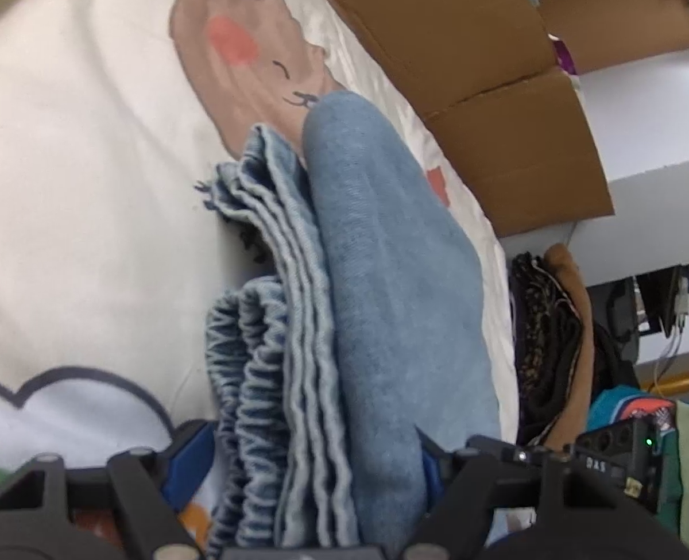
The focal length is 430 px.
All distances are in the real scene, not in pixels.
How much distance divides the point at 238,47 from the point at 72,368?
18.9 centimetres

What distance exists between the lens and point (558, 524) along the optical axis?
0.201 ft

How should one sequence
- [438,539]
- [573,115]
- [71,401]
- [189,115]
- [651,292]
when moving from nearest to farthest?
[438,539] → [71,401] → [189,115] → [573,115] → [651,292]

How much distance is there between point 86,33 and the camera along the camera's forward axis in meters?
0.129

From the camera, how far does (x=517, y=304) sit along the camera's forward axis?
570mm

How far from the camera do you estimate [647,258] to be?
574mm

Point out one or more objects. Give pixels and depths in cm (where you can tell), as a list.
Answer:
- folded denim garment (398, 294)
- bed sheet (19, 185): 10.4 cm

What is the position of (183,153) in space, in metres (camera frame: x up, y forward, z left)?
(0.056, 0.166, 0.068)

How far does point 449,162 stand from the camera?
548 millimetres

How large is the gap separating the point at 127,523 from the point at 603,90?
87.8 cm

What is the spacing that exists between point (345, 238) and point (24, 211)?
105 mm

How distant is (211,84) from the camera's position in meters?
0.187

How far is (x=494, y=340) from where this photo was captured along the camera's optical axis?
1.577ft

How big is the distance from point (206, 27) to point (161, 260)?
0.444 ft

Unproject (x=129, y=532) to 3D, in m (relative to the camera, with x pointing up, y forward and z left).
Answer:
(-0.045, 0.059, 0.038)

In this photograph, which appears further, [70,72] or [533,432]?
[533,432]

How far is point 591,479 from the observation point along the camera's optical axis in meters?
0.074

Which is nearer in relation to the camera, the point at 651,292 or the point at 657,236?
the point at 657,236
